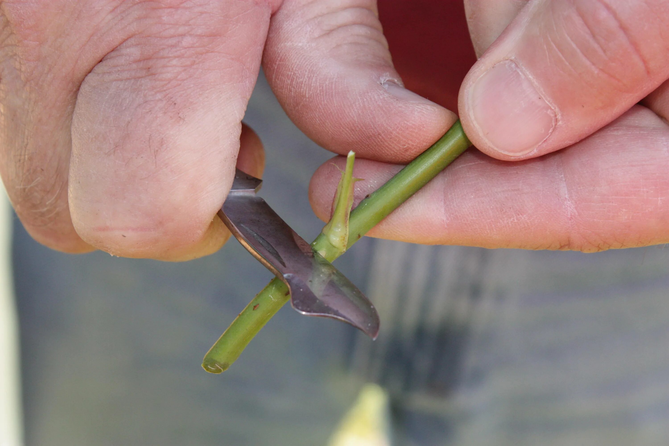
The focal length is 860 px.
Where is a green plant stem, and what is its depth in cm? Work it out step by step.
Location: (328, 251)
Endpoints: (202, 366), (463, 131)
Size in the image = sqrt((463 - 202)**2 + (366 - 131)**2) = 351 px
True size ~ 5.9 cm
Depth = focal length * true size / size in the image = 860 * 5.9 / 351 = 14.5 cm
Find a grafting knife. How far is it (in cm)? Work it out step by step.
Location: (294, 259)
Endpoints: (229, 195), (374, 337)
Size in the image = sqrt((374 - 229)**2 + (337 - 195)**2) = 203 px
True size ~ 3.2 cm
Depth = focal length * true size / size in the image = 860 * 3.2 / 203 = 13.6 cm
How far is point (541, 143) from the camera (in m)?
0.144
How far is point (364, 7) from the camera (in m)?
0.166
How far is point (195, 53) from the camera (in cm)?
14.0
